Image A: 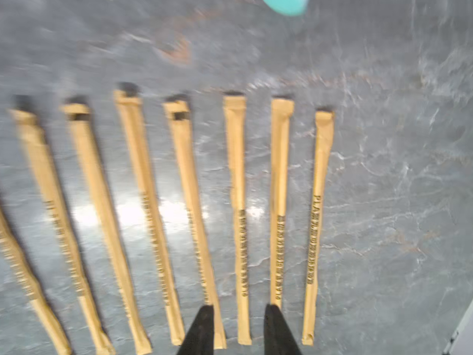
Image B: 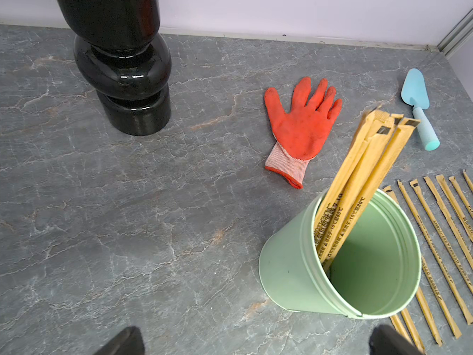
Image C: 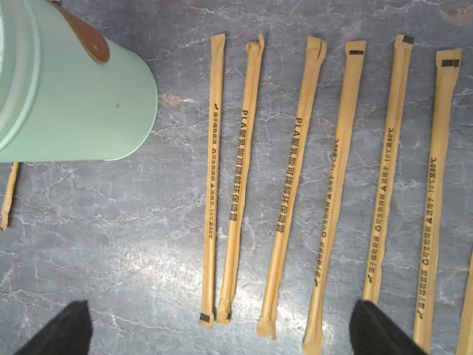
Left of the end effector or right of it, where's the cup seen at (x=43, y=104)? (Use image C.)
left
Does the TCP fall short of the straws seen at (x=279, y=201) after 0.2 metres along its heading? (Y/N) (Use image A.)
N
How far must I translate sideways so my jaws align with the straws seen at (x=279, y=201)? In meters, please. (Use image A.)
0.033 metres right
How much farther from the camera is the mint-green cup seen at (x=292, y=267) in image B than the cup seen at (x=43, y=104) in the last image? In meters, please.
0.049 metres
